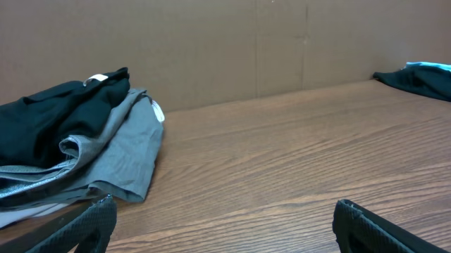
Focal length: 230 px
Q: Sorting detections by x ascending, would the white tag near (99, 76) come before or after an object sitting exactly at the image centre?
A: Before
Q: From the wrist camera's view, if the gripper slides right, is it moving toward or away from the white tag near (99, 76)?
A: Away from
